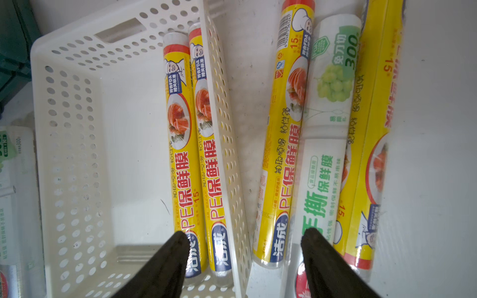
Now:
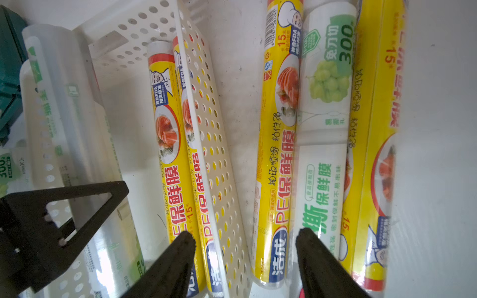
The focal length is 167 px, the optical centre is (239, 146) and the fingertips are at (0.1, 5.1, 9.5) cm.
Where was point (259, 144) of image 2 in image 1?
[267, 136]
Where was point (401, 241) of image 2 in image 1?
[387, 228]
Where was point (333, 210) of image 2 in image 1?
[332, 197]
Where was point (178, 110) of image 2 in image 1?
[191, 99]
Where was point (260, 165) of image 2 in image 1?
[267, 155]
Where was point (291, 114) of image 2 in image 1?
[298, 111]
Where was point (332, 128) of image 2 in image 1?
[335, 124]
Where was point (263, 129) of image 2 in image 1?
[272, 122]
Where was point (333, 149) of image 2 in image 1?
[335, 143]
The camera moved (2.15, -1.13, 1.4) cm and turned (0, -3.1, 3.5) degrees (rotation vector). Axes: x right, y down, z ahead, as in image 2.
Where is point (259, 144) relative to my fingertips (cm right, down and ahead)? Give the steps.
In image 1: (267, 136)
Lens distortion: small
Without the rotation = (267, 136) rotated by (0, 3.1, -3.5) degrees = (276, 134)
Disparity in x = 276 - 259 = 17 px
Pixels from centre = 276 - 239 = 37 px
Depth = (focal length × move right - pixels from centre × move ahead) / disparity = (167 × 2.15 - 37 × 1.4) / 17 = (359.05 - 51.8) / 17 = 307.25 / 17 = 18.1 cm
Right of the camera = (x - centre x) × depth / focal length = (259 - 239) × 18.1 / 167 = 2.2 cm
Down from the camera = (y - centre y) × depth / focal length = (144 - 146) × 18.1 / 167 = -0.2 cm
Offset = (right, down, depth) - fingertips = (2.2, -0.2, 18.1) - (0.1, 5.1, 9.5) = (2.1, -5.3, 8.6) cm
Would the fingertips close on that exact spot? no
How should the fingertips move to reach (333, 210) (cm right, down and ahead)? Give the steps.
In image 1: (332, 197)
Lens distortion: small
Without the rotation = (332, 197) rotated by (0, 3.1, -3.5) degrees = (347, 192)
Disparity in y = 192 - 210 = -18 px
Pixels from centre = 192 - 146 = 46 px
Depth = (focal length × move down - pixels from centre × move ahead) / disparity = (167 × (-1.13) - 46 × 1.4) / (-18) = (-188.71 - 64.4) / (-18) = -253.11 / (-18) = 14.1 cm
Right of the camera ≈ 7.9 cm
Down from the camera ≈ 5.0 cm
Offset = (right, down, depth) - fingertips = (7.9, 5.0, 14.1) - (0.1, 5.1, 9.5) = (7.8, -0.1, 4.6) cm
Would the fingertips close on that exact spot? no
